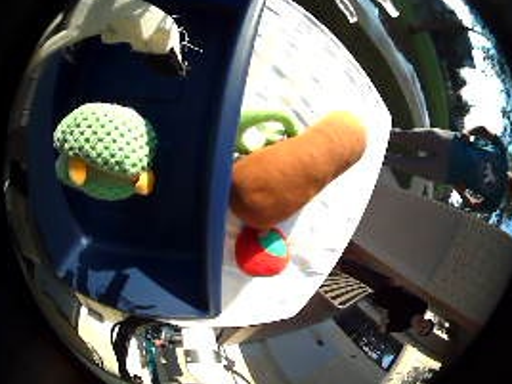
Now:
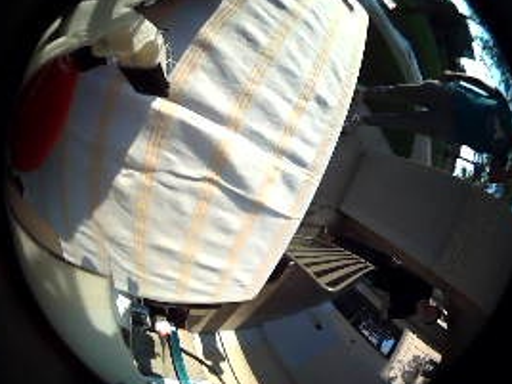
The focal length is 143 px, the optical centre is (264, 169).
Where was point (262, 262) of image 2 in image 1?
[306, 294]
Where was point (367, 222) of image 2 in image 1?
[370, 248]
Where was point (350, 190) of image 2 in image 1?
hidden
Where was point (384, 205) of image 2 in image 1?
[385, 233]
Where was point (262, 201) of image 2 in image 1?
[315, 270]
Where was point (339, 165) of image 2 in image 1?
hidden
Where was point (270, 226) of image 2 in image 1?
[315, 278]
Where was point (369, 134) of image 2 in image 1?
hidden
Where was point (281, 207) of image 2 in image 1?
[322, 270]
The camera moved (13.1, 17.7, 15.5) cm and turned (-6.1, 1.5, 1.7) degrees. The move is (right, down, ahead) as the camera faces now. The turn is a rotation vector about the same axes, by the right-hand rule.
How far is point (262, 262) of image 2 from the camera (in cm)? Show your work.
In image 1: (306, 294)
Lens distortion: too large to triangulate
Estimated depth: about 21.2 cm
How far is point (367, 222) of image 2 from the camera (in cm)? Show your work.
In image 1: (370, 248)
Lens distortion: too large to triangulate
Estimated depth: about 117.3 cm
